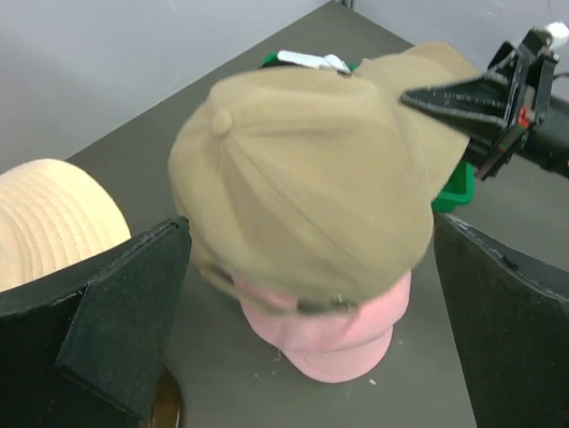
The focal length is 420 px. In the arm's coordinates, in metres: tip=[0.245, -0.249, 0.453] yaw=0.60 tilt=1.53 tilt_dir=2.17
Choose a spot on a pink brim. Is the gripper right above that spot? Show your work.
Pink brim: pixel (348, 364)
Going straight down, the gripper lands at: (309, 414)
Gap right in the picture ≈ 0.045 m
Gap up in the picture ≈ 0.045 m
Picture right, in the arm's axes = (cos(yaw), sin(yaw)) = (cos(0.60), sin(0.60)) = (0.825, 0.565)
Picture up, in the arm's axes = (-sin(yaw), cos(yaw)) = (-0.565, 0.825)
Move = gap right · picture right + gap up · picture up = 0.045 · (0.825, 0.565) + 0.045 · (-0.565, 0.825) = (0.012, 0.063) m
Target = tip + move = (0.245, -0.249) + (0.012, 0.063) = (0.257, -0.186) m
Distance to move = √(0.012² + 0.063²) = 0.064 m
Lined up (within 0.02 m)? 0.064 ≥ 0.02, so no
